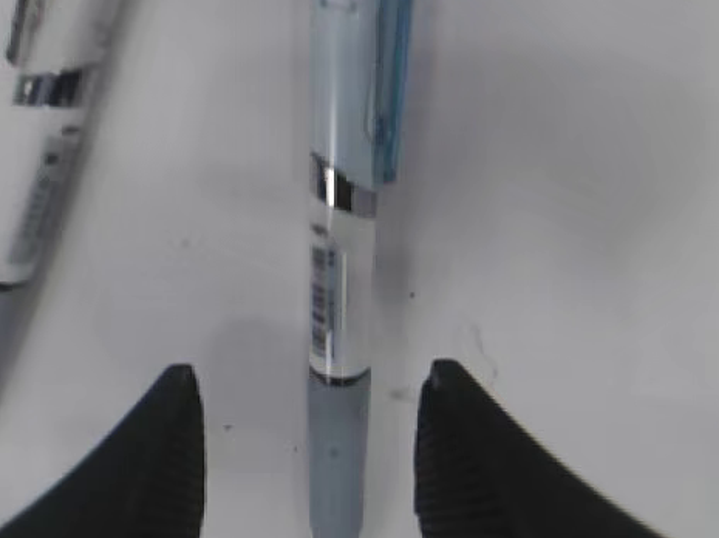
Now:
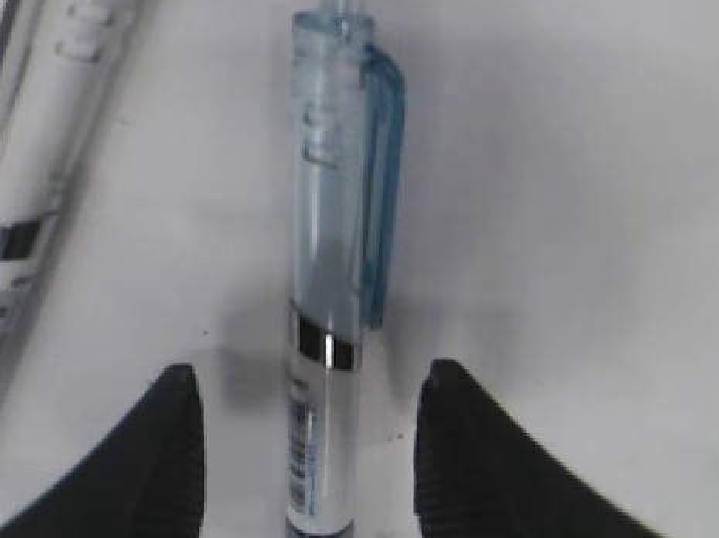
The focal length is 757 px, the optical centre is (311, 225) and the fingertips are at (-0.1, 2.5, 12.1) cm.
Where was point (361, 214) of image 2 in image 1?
[374, 62]
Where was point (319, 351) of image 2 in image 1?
[337, 195]
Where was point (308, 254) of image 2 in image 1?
[326, 100]
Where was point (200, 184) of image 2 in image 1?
[227, 40]
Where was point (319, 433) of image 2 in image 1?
[337, 277]
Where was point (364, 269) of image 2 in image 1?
[378, 120]
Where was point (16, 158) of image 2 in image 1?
[63, 7]
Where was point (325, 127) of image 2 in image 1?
out of view
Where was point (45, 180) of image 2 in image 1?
[89, 28]
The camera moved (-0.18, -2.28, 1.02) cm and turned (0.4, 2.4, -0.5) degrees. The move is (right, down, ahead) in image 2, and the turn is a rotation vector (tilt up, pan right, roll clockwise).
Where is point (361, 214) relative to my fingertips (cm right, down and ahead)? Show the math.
In image 1: (374, 62)
Lens distortion: small
With the camera's turn undone = (374, 62) rotated by (-0.4, -2.4, 0.5) degrees = (343, 68)
Parallax in y = 68 − 214 = -146 px
Pixels from centre = 68 − 225 = -157 px
Depth = (focal length × move down − pixels from centre × move ahead) ÷ parallax = (757 × (-2.28) − (-157) × 1.02) ÷ (-146) = (-1725.96 − (-160.14)) ÷ (-146) = -1565.82 ÷ (-146) = 10.7 cm
Right of the camera = (x − centre x) × depth ÷ focal length = (361 − 311) × 10.7 ÷ 757 = 0.7 cm
Down from the camera = (y − centre y) × depth ÷ focal length = (214 − 225) × 10.7 ÷ 757 = -0.2 cm
Offset = (right, down, depth) − fingertips = (0.7, -0.2, 10.7) − (-0.1, 2.5, 12.1) = (0.8, -2.7, -1.4) cm
If I closed now, would that point be between the fingertips? no
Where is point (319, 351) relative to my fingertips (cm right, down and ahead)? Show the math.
In image 1: (337, 195)
Lens distortion: small
With the camera's turn undone = (337, 195) rotated by (-0.4, -2.4, 0.5) degrees = (306, 200)
Parallax in y = 200 − 351 = -151 px
Pixels from centre = 200 − 225 = -25 px
Depth = (focal length × move down − pixels from centre × move ahead) ÷ parallax = (757 × (-2.28) − (-25) × 1.02) ÷ (-151) = (-1725.96 − (-25.5)) ÷ (-151) = -1700.46 ÷ (-151) = 11.3 cm
Right of the camera = (x − centre x) × depth ÷ focal length = (319 − 311) × 11.3 ÷ 757 = 0.1 cm
Down from the camera = (y − centre y) × depth ÷ focal length = (351 − 225) × 11.3 ÷ 757 = 1.9 cm
Offset = (right, down, depth) − fingertips = (0.1, 1.9, 11.3) − (-0.1, 2.5, 12.1) = (0.2, -0.6, -0.8) cm
If I closed now, would that point be between the fingertips? yes
